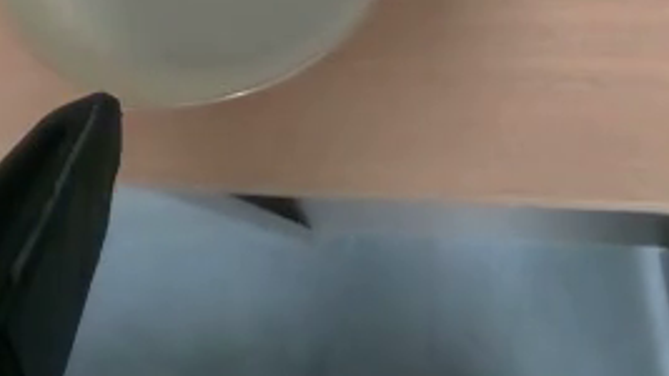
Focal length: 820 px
<question>Need depth of the point at (362,99) from the camera. I need it in centimeters. Tell me briefly.</question>
<answer>27.9 cm from the camera.</answer>
<question>Where along the depth axis is the point at (171,181), counting from the camera, in centimeters? Tell me briefly.</question>
<answer>29.1 cm, roughly.</answer>
<question>Give the depth of the point at (149,249) relative to the camera. I need it in centimeters. Tell me briefly.</question>
<answer>About 111.0 cm from the camera.</answer>
<question>How much distance separates the camera from the point at (419,276), in centimeters? Tell me briefly.</question>
<answer>Looks like 104.6 cm.</answer>
<question>distance the point at (149,249) and the point at (106,374)
I need it in centimeters. Tell me briefly.</question>
<answer>Around 17.0 cm, point to point.</answer>
<question>The point at (276,359) is how far from the camera, in centimeters? Tell me briefly.</question>
<answer>Roughly 106.2 cm from the viewpoint.</answer>
<question>Estimate the camera's range to the point at (106,374). I need it in centimeters. Tell me briefly.</question>
<answer>About 109.9 cm.</answer>
